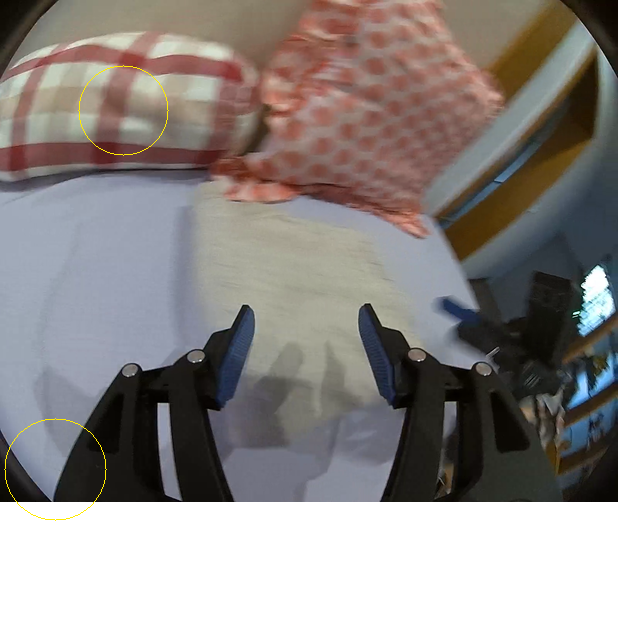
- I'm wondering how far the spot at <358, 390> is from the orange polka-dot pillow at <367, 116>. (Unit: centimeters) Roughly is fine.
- Approx. 36 cm
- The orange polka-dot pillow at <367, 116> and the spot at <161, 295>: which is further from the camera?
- The orange polka-dot pillow at <367, 116>
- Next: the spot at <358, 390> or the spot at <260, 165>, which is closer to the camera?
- The spot at <358, 390>
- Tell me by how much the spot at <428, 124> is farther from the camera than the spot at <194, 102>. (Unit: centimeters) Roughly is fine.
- Approx. 14 cm
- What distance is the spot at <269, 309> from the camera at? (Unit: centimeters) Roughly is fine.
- Approx. 24 cm
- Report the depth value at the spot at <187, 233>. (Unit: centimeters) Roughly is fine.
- Approx. 23 cm
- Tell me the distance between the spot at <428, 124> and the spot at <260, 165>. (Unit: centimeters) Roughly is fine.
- Approx. 30 cm
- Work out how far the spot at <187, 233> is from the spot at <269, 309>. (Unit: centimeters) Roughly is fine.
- Approx. 12 cm
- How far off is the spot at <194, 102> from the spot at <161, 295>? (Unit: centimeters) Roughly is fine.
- Approx. 20 cm
